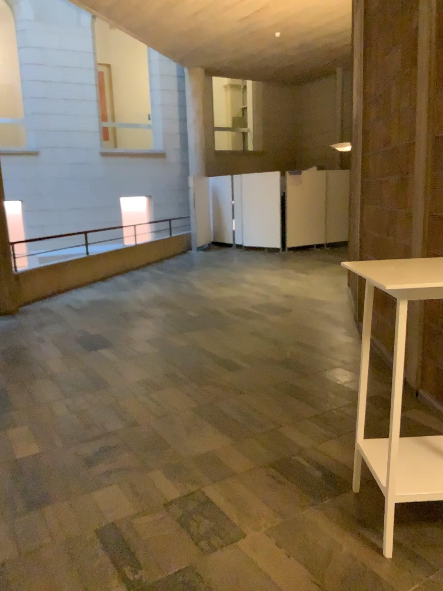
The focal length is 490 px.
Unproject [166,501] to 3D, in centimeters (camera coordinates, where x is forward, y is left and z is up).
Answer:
(249, 27, -106)

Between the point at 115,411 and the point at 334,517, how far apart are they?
1.79m

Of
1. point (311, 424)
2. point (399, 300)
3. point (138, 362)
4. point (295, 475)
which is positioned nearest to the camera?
point (399, 300)

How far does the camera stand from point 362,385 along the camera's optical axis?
2391 millimetres

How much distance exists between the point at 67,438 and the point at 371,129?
12.2 feet

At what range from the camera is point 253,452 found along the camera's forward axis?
2.91 m

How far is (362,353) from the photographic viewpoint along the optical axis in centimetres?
236

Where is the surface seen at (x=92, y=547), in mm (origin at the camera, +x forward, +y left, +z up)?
(2184, 566, -1139)

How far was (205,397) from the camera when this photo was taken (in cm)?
373

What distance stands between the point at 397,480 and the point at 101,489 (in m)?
1.49

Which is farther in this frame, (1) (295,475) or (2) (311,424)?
(2) (311,424)

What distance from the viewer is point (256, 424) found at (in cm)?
325

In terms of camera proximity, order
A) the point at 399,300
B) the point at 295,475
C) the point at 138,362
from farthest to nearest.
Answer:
1. the point at 138,362
2. the point at 295,475
3. the point at 399,300

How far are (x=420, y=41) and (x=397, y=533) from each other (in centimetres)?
292

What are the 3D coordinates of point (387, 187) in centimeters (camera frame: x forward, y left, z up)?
(436, -147, 90)

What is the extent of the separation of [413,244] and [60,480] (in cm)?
283

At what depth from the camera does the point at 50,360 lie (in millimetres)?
4680

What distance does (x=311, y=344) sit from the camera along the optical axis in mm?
4852

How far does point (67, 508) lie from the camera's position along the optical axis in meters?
2.46

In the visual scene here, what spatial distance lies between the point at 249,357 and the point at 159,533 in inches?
94.8

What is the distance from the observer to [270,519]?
2.32 m

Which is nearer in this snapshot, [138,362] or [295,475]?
[295,475]
